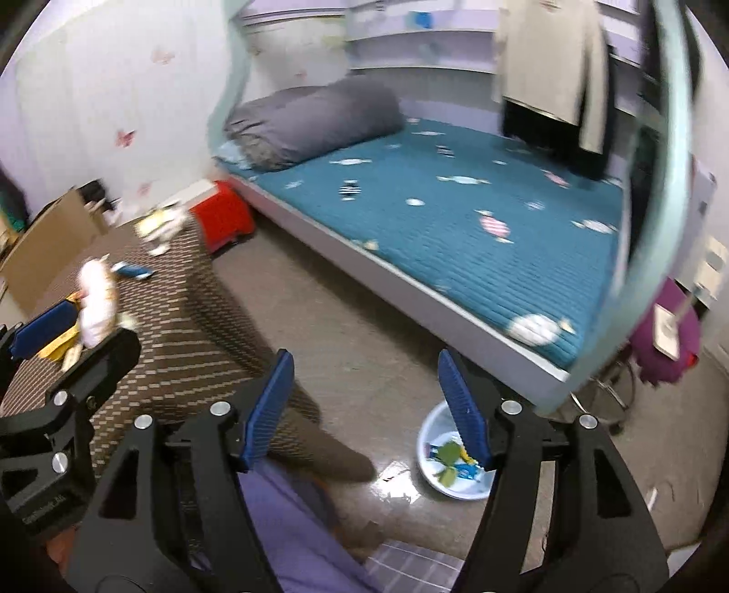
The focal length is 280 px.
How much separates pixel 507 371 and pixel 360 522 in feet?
1.88

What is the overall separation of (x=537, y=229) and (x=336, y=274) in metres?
0.86

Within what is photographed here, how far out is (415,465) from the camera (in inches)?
26.64

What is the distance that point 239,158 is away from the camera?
133.0 cm

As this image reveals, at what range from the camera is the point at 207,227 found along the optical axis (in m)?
1.32

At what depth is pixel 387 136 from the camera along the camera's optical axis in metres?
1.40

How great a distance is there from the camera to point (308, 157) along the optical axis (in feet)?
3.97

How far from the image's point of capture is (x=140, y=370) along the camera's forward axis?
0.18 m

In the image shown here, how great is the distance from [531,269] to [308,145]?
1062mm

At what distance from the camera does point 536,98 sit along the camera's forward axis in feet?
2.37

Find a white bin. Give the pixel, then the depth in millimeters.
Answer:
(456, 461), 647 millimeters

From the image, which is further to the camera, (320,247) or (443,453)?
(320,247)

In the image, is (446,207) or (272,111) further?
(272,111)

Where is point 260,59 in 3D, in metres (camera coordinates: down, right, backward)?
(-1.402, -0.677, -1.284)

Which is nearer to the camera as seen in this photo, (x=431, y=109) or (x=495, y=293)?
(x=495, y=293)

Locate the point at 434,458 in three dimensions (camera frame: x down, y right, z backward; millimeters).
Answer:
(504, 190, -668)

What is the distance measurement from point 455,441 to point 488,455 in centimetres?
78.5

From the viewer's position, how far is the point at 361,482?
0.66 meters
